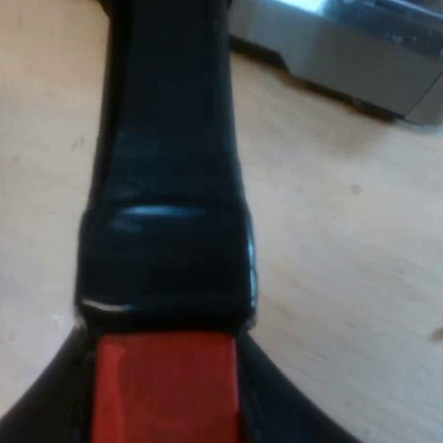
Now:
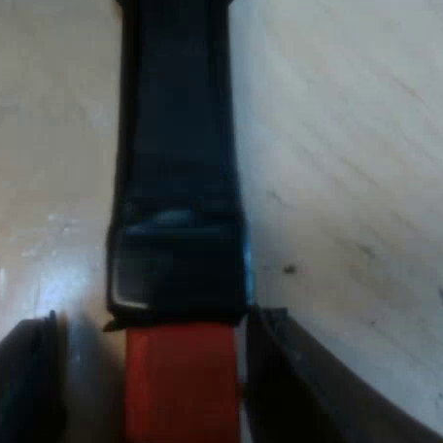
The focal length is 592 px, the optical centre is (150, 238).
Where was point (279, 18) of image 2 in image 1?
hidden
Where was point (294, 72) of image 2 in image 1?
hidden
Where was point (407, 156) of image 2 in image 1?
hidden
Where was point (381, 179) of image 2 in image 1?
hidden
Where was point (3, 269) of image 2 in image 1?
hidden
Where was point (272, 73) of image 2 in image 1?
hidden
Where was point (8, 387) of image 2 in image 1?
on the gripper
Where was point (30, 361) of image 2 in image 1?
on the gripper
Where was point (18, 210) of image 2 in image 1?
hidden
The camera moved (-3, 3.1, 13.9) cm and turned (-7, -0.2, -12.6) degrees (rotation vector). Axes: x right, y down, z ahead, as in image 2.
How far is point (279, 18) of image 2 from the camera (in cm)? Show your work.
In image 1: hidden, so can't triangulate
Depth ~ 13.9 cm
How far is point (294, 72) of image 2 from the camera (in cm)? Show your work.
In image 1: hidden, so can't triangulate
Depth ~ 13.8 cm
